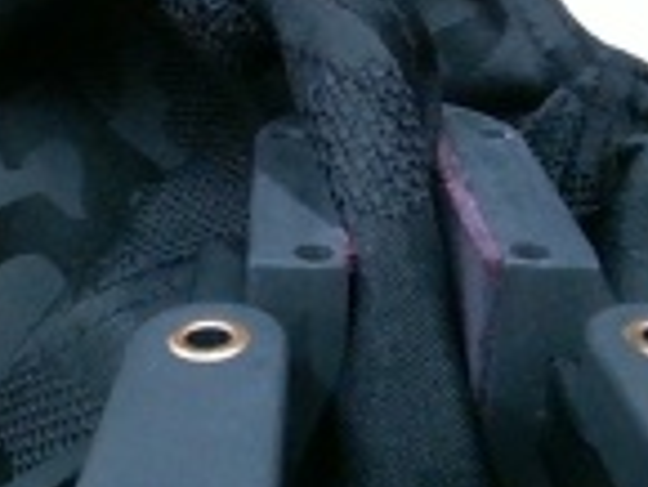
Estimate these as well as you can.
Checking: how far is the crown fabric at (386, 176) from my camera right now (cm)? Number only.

8.9

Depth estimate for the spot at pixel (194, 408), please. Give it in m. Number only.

0.066

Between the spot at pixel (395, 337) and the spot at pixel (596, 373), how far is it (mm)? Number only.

19

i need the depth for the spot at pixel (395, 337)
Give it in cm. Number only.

8.4

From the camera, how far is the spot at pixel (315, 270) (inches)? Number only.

3.1

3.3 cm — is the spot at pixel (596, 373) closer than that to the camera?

No

